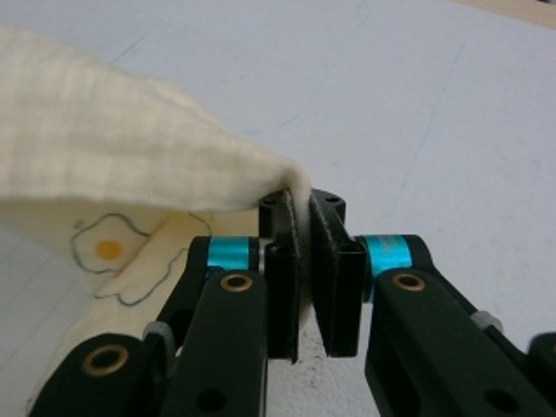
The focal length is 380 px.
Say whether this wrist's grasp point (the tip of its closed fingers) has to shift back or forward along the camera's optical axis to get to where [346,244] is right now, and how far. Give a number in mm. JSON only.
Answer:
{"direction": "back", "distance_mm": 32}

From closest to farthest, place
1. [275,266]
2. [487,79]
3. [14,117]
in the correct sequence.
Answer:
[275,266], [14,117], [487,79]

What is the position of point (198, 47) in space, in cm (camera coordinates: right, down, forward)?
(-5.5, -11.2, 26.1)

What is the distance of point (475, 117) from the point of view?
0.768 feet

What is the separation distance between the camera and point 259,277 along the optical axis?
0.07 metres

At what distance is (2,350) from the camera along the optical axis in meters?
0.15

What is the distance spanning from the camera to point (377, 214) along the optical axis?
0.638 feet

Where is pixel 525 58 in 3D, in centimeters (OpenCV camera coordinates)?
(16.9, -10.3, 26.5)

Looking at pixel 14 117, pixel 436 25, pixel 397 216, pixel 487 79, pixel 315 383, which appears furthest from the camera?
pixel 436 25

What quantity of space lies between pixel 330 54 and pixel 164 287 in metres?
0.19

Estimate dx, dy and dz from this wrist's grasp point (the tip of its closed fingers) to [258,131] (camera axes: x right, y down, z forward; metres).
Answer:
(-0.015, -0.052, 0.108)

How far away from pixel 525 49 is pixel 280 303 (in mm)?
286

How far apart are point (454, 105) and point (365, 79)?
57mm

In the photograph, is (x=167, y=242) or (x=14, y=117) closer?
(x=14, y=117)

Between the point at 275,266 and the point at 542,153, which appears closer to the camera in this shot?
the point at 275,266

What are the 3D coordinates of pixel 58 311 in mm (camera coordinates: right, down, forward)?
(-97, 46, 161)

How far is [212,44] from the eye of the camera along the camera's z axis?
0.26 m

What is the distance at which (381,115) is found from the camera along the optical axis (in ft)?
0.76

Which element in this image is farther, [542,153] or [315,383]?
[542,153]

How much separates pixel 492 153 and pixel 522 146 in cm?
1.9

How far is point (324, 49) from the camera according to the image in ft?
0.86

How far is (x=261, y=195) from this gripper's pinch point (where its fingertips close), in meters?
0.01

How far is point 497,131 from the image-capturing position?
8.99 inches

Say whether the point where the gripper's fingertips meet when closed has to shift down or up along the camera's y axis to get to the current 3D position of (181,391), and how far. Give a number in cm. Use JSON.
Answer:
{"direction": "down", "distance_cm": 1.7}

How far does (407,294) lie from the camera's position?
68 mm

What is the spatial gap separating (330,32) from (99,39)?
6.54 inches

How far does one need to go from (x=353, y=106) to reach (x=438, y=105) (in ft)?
0.17
